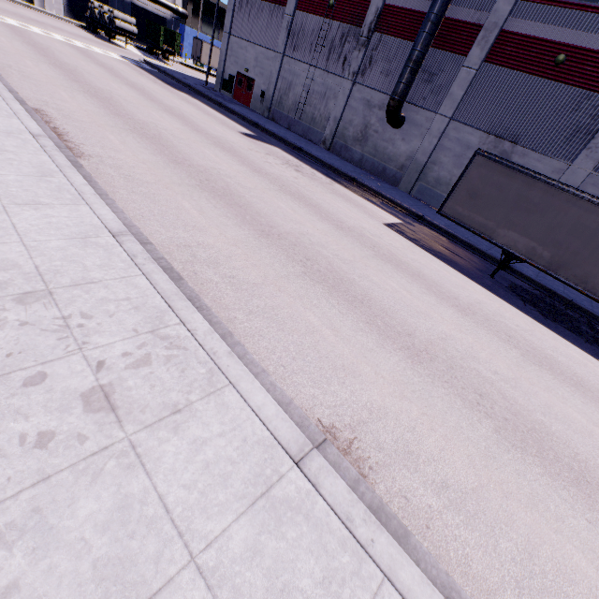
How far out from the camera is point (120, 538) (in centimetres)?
239

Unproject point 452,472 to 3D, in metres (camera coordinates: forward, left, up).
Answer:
(4.30, -2.20, -2.48)

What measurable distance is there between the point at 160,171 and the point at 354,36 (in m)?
20.9

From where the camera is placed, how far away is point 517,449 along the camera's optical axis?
202 inches

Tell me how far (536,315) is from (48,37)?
36.1 m

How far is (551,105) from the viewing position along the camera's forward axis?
51.6ft

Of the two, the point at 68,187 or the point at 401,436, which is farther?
the point at 68,187

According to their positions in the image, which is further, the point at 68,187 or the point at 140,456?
the point at 68,187

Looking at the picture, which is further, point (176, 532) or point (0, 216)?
point (0, 216)

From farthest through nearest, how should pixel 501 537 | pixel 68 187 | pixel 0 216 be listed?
pixel 68 187 → pixel 0 216 → pixel 501 537

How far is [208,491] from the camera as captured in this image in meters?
2.85

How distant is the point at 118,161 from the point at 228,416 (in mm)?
8939

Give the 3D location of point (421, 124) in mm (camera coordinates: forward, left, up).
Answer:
(19953, -8137, 11629)

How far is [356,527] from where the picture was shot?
3025 mm

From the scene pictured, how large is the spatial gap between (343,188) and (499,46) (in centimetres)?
1168

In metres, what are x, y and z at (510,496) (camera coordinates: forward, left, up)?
(4.32, -3.04, -2.84)

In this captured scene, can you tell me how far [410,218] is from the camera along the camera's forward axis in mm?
16500

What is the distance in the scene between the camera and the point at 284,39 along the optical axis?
2511cm

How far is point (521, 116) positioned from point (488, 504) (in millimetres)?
20486

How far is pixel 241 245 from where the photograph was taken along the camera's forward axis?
7438mm

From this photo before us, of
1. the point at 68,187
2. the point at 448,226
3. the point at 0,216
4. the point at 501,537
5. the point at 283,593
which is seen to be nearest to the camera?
the point at 283,593

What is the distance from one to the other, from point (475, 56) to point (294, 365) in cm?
2189

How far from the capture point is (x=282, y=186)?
12773 millimetres
